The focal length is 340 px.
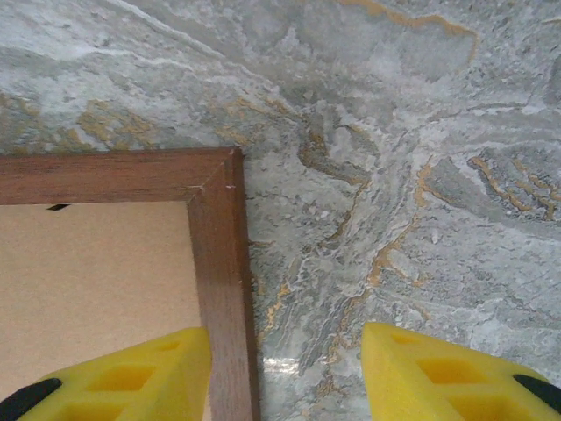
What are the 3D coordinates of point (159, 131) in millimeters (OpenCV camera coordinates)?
(-41, -27, 113)

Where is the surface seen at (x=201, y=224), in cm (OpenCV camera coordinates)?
(-2.4, 0.4, 10.4)

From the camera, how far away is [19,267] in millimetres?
121

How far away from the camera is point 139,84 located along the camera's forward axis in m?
0.110

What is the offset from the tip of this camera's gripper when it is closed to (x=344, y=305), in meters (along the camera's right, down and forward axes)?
(0.022, -0.001, 0.031)

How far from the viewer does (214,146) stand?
0.372ft

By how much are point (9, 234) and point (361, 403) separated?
145 millimetres

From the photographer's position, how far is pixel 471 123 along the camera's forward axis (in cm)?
10.6

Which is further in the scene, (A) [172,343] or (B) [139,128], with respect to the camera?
(B) [139,128]

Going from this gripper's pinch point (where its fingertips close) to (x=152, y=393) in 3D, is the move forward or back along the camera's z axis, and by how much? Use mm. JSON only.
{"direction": "back", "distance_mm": 34}

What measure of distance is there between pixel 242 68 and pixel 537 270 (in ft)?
0.393

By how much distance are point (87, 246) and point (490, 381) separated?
120 millimetres

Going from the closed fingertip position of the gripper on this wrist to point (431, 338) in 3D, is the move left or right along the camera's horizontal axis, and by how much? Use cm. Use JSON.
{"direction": "right", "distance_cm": 3.4}

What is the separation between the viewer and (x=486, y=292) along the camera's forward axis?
0.120 metres

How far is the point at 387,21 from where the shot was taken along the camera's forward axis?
0.331 ft

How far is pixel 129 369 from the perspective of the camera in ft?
0.234

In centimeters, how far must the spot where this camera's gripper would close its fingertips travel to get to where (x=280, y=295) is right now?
3.2

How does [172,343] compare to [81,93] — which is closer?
[172,343]

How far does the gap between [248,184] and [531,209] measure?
3.70 inches

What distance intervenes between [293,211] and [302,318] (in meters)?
0.041

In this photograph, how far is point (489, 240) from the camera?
11.5cm

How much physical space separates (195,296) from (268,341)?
0.112 feet

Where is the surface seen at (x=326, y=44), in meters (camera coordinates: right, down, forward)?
(0.014, -0.051, 0.103)

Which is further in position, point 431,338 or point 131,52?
point 131,52

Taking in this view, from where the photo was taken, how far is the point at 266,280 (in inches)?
4.89
